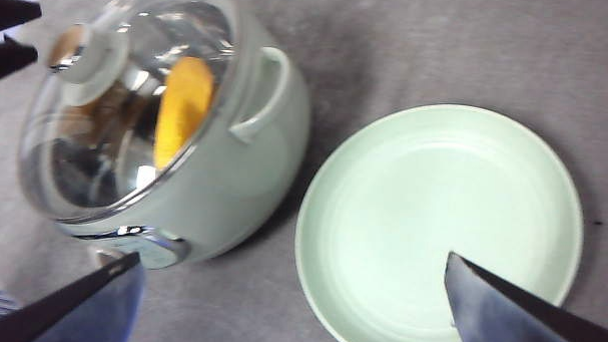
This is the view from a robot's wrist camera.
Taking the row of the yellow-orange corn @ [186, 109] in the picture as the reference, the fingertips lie below it.
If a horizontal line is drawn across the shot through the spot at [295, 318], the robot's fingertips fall above it.
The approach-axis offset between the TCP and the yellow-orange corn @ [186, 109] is 30.1 cm.
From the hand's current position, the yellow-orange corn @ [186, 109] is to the left.
